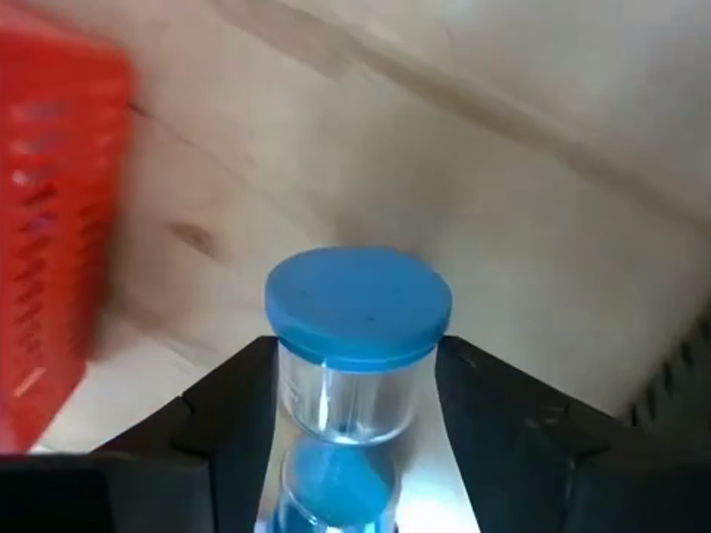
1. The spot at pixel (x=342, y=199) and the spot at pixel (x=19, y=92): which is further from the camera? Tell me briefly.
That's the spot at pixel (x=342, y=199).
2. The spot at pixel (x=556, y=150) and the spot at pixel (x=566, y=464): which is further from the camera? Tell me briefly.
That's the spot at pixel (x=556, y=150).
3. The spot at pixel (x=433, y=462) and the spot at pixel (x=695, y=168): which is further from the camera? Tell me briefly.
That's the spot at pixel (x=433, y=462).
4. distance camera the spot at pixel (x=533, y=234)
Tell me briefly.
Roughly 4.6 inches from the viewpoint.
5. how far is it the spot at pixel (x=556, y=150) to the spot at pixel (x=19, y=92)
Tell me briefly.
approx 4.3 inches
